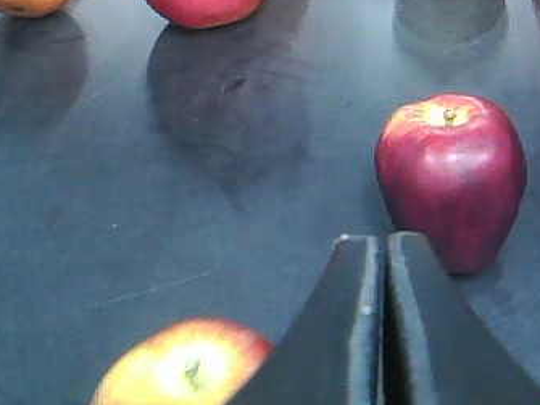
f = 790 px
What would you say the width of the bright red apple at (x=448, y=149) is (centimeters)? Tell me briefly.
Around 6.9 cm, I'd say.
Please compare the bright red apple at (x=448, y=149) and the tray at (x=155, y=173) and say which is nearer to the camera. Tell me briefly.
The bright red apple is nearer.
